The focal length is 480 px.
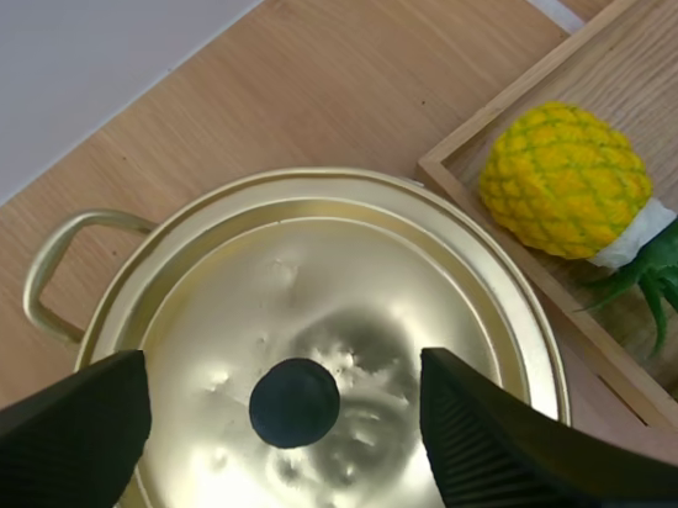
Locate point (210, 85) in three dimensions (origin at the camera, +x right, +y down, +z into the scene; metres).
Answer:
(-0.076, -0.099, 0.279)

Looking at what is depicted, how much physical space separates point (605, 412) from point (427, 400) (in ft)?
0.51

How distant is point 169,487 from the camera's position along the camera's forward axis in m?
0.17

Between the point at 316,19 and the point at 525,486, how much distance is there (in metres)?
0.28

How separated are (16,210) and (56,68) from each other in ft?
0.30

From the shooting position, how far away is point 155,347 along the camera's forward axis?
0.583 ft

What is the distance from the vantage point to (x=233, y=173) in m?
0.27

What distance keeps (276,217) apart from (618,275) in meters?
0.14

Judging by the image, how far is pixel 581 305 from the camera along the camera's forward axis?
0.22m

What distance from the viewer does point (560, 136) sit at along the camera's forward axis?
18.4 cm

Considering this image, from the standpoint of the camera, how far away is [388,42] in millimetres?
275

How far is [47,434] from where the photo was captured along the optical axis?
76 mm

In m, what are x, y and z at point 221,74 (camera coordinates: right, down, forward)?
(-0.069, -0.106, 0.280)

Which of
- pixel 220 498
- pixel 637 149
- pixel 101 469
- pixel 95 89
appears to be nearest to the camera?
pixel 101 469

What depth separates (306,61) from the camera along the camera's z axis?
277 millimetres

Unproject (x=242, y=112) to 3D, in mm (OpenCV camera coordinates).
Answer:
(-55, -81, 273)

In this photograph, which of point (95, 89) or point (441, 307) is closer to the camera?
point (441, 307)

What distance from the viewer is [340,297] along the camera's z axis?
0.564 ft

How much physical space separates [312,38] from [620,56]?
16.9cm

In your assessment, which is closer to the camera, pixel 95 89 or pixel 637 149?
pixel 637 149

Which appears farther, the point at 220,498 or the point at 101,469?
the point at 220,498

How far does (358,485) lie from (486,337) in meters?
0.07

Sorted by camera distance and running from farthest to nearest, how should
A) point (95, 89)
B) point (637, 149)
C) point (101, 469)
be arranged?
point (95, 89) → point (637, 149) → point (101, 469)
